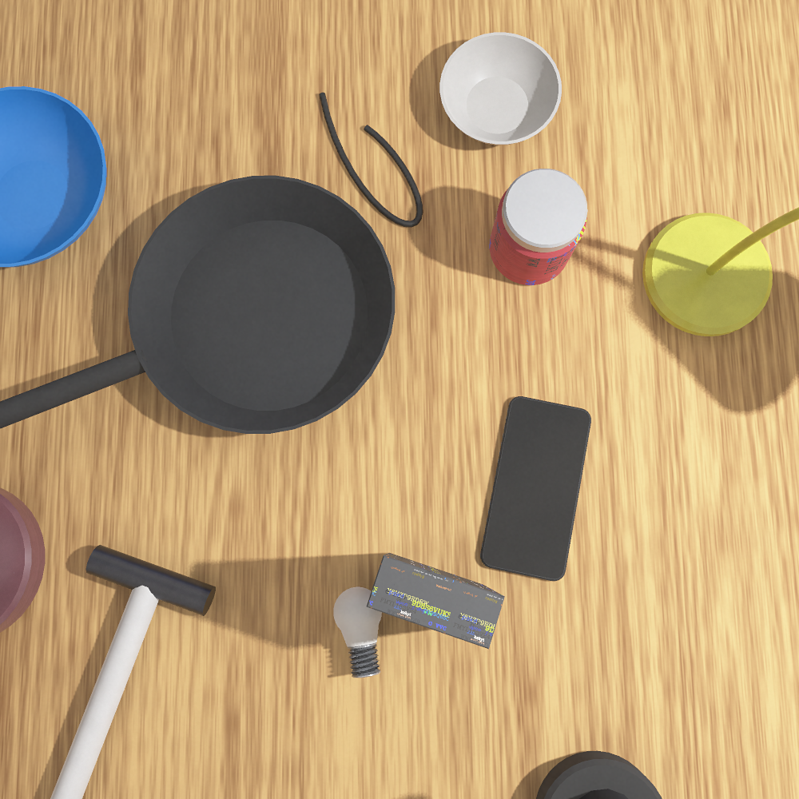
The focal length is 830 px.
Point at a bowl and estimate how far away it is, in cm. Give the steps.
Location: (500, 88)
Edge pixels: (440, 88), (561, 88)
Span in pixels = 561 − 440 = 121 px
True span ≈ 11.4 cm
Distance from the camera = focal length × true span ÷ span in pixels = 830 × 11.4 ÷ 121 = 78.2 cm
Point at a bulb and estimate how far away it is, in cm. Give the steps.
Location: (359, 630)
Edge pixels: (349, 589), (376, 674)
Span in pixels = √((376 − 349)² + (674 − 589)²) = 89 px
True span ≈ 7.6 cm
Distance from the camera = focal length × true span ÷ span in pixels = 830 × 7.6 ÷ 89 = 70.9 cm
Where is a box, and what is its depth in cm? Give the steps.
Location: (435, 599)
Edge pixels: (376, 579), (497, 620)
Span in pixels = √((497 − 376)² + (620 − 579)²) = 128 px
True span ≈ 8.7 cm
Distance from the camera = focal length × true span ÷ span in pixels = 830 × 8.7 ÷ 128 = 56.4 cm
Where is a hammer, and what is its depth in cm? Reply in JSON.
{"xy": [123, 651], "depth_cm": 71.2}
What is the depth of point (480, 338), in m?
0.781
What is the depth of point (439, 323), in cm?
78.5
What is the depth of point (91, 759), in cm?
70.2
